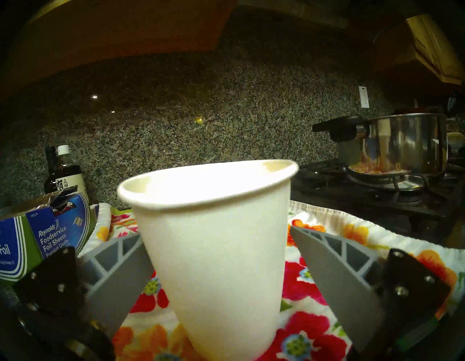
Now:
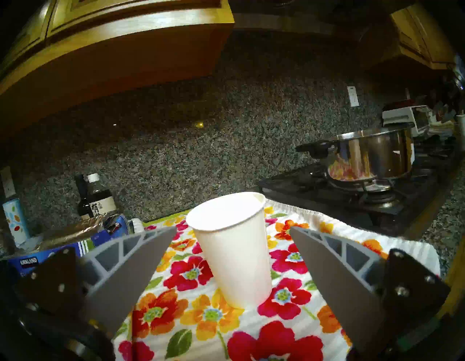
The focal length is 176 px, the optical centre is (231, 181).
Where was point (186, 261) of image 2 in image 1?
hidden
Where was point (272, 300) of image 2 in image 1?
[279, 354]
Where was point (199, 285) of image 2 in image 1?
[157, 307]
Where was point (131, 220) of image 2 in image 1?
[98, 205]
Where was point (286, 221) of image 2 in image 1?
[293, 222]
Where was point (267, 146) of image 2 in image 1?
[269, 138]
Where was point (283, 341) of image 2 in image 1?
out of view
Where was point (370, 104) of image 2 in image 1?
[380, 108]
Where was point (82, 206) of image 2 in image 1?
[49, 182]
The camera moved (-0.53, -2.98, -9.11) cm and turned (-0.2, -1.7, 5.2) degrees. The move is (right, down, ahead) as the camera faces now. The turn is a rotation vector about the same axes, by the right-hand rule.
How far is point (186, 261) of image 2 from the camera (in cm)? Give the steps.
In image 1: hidden, so can't triangulate
Depth ~ 28.8 cm
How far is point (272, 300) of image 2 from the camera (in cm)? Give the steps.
In image 1: (279, 354)
Lens distortion: too large to triangulate
Depth ~ 17.4 cm
